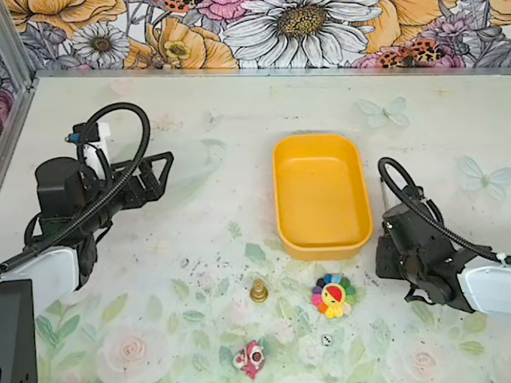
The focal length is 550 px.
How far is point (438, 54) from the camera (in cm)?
125.9
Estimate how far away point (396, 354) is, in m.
0.851
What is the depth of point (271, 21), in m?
1.175
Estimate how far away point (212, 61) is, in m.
1.258
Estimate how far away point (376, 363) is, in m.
0.841
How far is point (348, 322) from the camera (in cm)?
88.2
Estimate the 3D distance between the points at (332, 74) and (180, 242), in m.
0.546
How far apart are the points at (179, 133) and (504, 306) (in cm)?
71.6
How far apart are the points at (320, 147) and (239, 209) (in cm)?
19.8
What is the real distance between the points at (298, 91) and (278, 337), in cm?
54.7
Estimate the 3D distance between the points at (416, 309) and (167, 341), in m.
0.406
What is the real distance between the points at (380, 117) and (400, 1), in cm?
24.6
